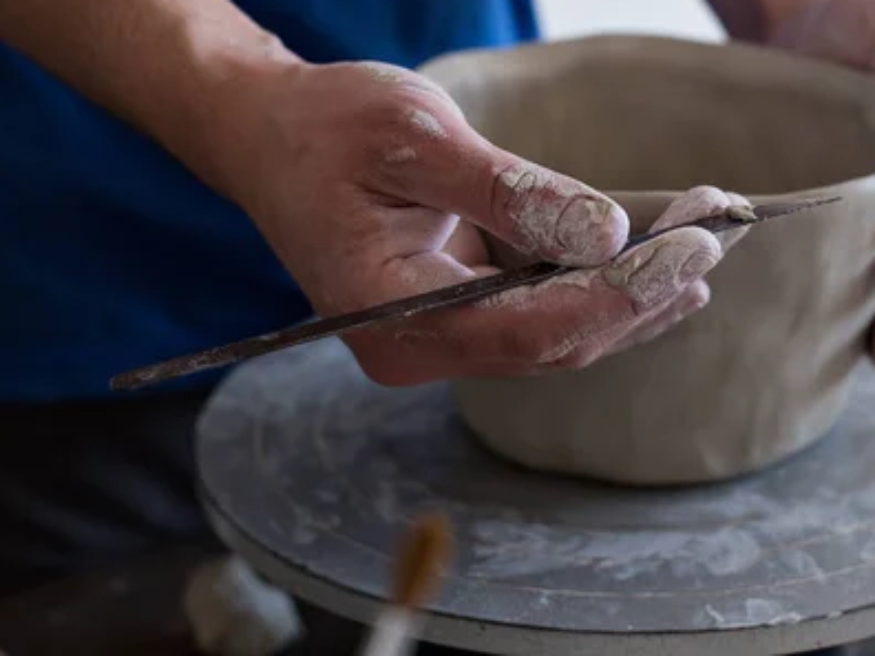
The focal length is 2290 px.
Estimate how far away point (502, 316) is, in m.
0.603
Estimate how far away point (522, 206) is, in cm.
59.0
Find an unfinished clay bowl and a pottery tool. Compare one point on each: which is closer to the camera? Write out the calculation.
Unfinished clay bowl: pixel (758, 286), depth ~ 65.7 cm
Pottery tool: pixel (423, 303), depth ~ 58.2 cm
Compare the depths: 58.2 < 65.7
Answer: pottery tool
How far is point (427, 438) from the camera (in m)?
0.722
